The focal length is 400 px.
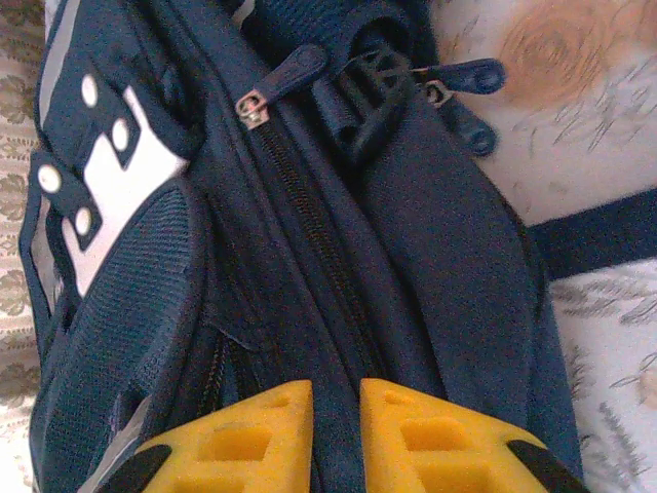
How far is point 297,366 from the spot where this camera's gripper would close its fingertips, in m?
0.05

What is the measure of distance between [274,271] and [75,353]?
0.352 feet

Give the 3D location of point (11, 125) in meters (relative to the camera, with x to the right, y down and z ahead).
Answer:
(-0.465, -0.175, 0.576)

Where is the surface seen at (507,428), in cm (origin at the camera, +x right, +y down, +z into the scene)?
(2.9, 3.1, 6.6)

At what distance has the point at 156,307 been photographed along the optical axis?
0.15 metres

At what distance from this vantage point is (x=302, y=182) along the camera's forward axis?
0.15m

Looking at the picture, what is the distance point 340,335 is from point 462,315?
0.04m

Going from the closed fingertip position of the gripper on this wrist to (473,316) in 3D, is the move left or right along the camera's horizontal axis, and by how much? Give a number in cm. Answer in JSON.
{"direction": "right", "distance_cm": 4.9}

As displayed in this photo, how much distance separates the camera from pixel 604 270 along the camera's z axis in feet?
0.48

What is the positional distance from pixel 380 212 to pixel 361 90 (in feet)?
0.15

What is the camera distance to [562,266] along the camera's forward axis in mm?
155

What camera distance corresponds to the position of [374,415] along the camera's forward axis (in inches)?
2.85

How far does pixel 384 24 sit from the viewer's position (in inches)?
6.14

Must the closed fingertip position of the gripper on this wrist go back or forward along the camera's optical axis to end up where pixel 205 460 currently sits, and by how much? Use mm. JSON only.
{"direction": "back", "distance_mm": 32}

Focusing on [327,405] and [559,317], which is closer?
[327,405]

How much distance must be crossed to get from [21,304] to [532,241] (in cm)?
70.9

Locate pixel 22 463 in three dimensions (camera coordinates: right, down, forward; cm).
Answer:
(-47.5, 33.4, 60.9)

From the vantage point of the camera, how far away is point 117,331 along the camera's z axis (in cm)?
16.4

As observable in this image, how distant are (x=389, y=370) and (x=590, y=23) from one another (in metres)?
0.15

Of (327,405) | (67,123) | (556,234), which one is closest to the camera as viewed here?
(327,405)

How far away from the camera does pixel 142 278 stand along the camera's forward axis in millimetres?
158

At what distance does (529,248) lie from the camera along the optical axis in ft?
0.48

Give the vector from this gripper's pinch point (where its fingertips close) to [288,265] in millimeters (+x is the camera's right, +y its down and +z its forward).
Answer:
(-16, -29, 47)

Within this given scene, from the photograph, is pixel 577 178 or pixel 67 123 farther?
pixel 67 123

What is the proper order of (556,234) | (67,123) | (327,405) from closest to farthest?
(327,405), (556,234), (67,123)

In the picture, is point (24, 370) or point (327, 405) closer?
point (327, 405)

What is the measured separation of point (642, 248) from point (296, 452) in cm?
14.2
